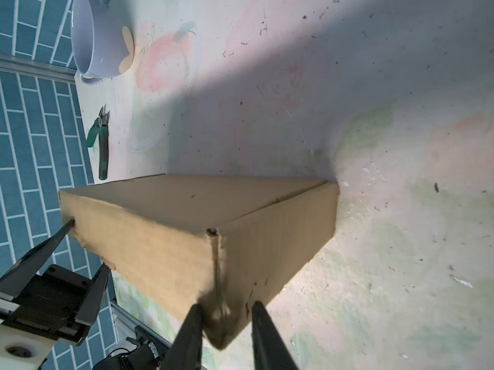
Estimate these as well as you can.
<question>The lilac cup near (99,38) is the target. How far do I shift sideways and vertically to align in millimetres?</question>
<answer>197 millimeters to the left and 146 millimeters up should do it.</answer>
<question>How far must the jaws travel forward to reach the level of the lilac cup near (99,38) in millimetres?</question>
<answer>Around 347 millimeters forward.</answer>
